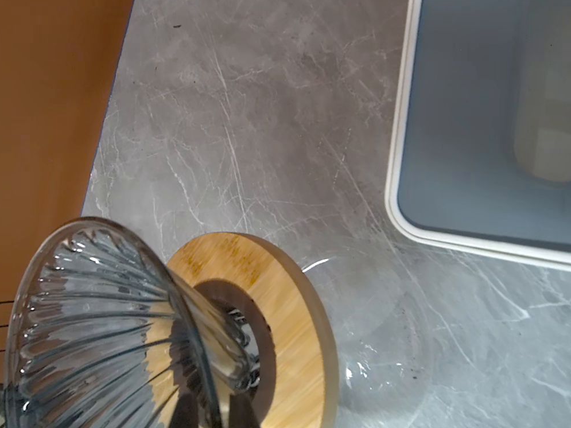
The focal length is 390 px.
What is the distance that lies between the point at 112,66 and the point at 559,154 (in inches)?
19.61

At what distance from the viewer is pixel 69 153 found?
1.580ft

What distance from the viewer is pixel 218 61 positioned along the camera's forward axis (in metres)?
0.342

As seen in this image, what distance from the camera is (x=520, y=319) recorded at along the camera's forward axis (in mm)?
222

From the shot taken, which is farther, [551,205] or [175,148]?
[175,148]

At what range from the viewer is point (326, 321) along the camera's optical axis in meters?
0.150

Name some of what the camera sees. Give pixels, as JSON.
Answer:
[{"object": "glass server", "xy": [385, 365]}, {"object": "wooden ring", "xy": [282, 337]}]

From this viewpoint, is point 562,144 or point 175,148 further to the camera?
point 175,148

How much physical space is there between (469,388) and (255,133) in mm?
209

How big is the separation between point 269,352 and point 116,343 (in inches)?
2.41

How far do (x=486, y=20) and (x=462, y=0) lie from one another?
0.56 inches

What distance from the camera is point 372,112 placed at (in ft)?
0.874

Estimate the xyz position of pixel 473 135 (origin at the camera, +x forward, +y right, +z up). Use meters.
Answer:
(0.180, 0.078, 0.032)

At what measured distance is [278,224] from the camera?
0.985 ft

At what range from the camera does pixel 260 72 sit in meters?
0.317

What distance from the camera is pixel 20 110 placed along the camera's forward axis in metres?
0.416

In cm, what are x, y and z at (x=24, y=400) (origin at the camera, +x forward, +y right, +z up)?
(14.0, -10.2, -6.9)

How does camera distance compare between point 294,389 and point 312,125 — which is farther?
point 312,125
